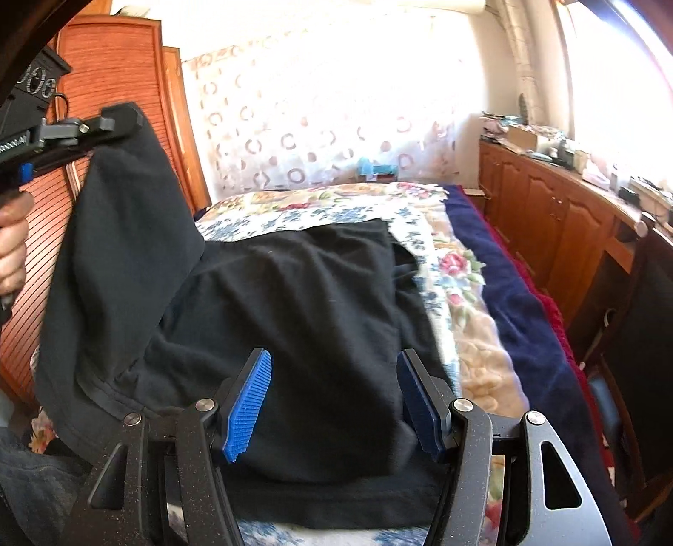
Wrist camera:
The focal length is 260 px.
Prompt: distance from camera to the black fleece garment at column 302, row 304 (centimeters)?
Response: 21.1 centimeters

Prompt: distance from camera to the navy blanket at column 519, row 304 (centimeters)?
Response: 54.0 centimeters

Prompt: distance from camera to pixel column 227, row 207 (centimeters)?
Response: 137.1 centimeters

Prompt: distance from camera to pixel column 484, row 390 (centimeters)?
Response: 36.7 centimeters

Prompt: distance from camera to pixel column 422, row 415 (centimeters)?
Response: 7.5 centimeters

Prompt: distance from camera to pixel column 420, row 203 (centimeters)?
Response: 112.4 centimeters

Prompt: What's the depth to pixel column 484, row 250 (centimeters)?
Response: 75.7 centimeters

